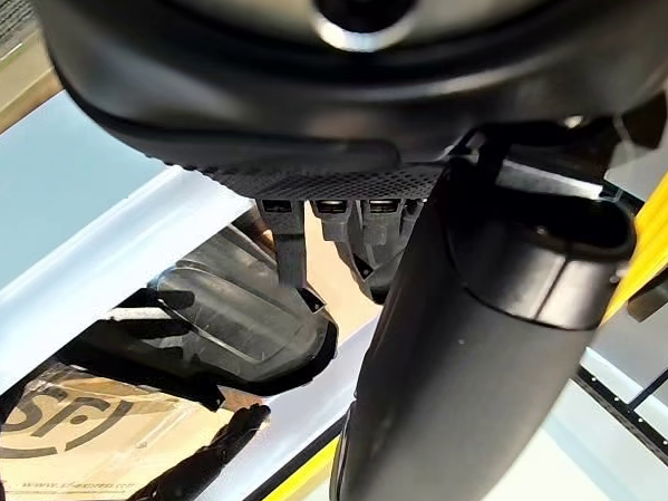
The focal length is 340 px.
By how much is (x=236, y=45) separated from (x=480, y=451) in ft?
0.273

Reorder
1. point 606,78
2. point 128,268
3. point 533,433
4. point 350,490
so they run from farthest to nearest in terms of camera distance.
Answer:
point 128,268
point 350,490
point 533,433
point 606,78

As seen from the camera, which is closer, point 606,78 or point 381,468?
point 606,78

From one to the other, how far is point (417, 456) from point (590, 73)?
7.7cm

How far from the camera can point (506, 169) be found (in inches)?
2.04

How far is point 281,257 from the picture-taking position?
158 mm

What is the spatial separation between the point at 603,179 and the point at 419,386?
0.048 m

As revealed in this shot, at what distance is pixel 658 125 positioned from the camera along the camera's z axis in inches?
2.37

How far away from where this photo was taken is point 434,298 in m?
0.059

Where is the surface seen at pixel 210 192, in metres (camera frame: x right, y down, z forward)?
(-0.054, -0.025, 0.153)

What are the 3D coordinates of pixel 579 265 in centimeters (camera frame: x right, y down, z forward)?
(3.6, 0.2, 4.7)

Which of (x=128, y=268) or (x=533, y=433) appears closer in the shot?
(x=533, y=433)

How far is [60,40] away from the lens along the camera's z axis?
0.163 ft

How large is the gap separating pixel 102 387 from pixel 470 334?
0.266 meters

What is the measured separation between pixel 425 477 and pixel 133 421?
10.80 inches

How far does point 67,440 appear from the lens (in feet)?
0.787

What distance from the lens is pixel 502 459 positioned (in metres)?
0.067

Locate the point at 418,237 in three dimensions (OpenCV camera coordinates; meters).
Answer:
(0.016, -0.003, 0.063)

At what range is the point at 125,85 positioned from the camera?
0.052 m

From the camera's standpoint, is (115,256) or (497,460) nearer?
(497,460)

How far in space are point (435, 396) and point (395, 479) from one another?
0.096ft

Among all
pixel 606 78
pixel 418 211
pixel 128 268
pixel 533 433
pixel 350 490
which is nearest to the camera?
pixel 606 78

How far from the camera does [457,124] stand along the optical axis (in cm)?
5.2
